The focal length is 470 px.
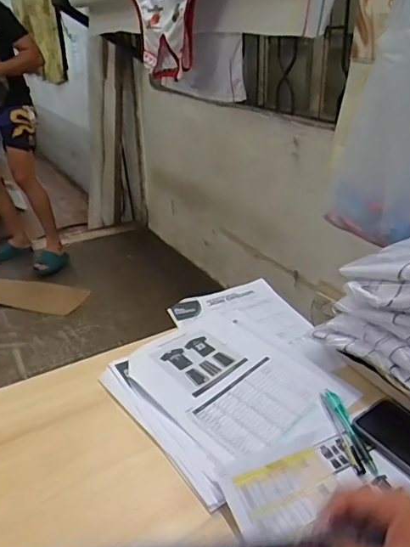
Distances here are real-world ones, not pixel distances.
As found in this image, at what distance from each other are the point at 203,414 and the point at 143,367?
4.75 inches

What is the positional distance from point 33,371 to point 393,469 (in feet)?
5.321

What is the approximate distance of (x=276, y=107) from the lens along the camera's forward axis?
1.867 meters

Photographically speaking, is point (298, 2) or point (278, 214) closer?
point (298, 2)

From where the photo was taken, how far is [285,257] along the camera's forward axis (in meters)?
1.917

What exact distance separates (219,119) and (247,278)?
2.367ft

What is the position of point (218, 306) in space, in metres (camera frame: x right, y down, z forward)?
(0.026, 0.061, 0.886)

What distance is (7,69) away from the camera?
228.2 centimetres

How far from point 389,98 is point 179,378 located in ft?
1.816

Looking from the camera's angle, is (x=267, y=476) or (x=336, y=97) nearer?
(x=267, y=476)

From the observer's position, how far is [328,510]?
321 millimetres

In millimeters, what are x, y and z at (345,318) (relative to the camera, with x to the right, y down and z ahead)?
(216, 69, 714)

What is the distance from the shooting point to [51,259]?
2.751 meters

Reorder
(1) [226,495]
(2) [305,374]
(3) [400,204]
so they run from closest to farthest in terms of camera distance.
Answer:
(1) [226,495], (2) [305,374], (3) [400,204]

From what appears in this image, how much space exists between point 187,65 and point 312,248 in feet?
2.537

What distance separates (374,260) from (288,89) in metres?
1.306

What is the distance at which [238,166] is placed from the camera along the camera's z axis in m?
1.993

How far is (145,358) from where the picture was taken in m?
0.737

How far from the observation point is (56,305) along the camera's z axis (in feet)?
7.476

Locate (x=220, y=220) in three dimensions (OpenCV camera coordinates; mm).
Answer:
(76, -256, 2284)

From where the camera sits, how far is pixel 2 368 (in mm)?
1873

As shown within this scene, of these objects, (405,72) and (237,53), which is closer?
(405,72)

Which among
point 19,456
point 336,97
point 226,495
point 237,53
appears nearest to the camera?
point 226,495
